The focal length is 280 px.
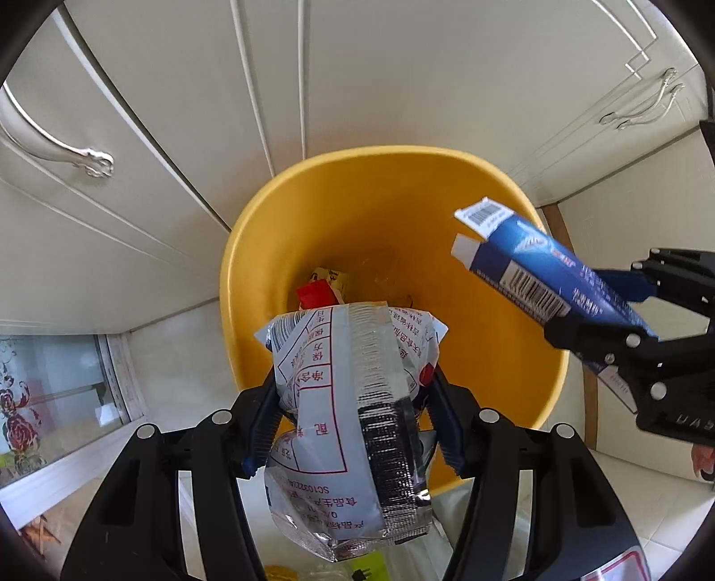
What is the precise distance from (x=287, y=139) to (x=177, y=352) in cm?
60.9

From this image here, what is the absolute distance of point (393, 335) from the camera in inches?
3.44

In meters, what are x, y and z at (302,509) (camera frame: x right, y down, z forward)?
(-0.016, 0.067, 0.064)

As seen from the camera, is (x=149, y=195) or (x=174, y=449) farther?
(x=149, y=195)

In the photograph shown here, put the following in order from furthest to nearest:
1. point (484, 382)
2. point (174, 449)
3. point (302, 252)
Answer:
point (302, 252) > point (484, 382) > point (174, 449)

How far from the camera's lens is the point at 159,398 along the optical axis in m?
0.531

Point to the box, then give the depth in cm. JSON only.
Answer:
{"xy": [536, 273], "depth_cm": 10.8}

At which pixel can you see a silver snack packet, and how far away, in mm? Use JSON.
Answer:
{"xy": [344, 402], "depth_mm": 73}

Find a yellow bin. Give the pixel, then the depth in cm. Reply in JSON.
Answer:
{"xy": [339, 188], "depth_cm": 17.3}

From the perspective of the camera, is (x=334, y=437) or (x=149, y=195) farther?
(x=149, y=195)

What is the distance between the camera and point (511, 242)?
0.118 m

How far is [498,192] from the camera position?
6.64 inches

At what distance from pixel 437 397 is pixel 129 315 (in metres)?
0.538

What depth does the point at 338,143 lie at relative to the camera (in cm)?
16.6

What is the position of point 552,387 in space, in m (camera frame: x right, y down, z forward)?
(0.138, 0.066, 0.148)

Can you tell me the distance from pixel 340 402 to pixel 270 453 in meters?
0.033

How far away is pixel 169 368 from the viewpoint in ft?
1.781

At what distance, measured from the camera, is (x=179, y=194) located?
15.4 cm

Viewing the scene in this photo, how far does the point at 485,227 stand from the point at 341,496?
5.12 inches

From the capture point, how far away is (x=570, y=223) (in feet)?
2.085
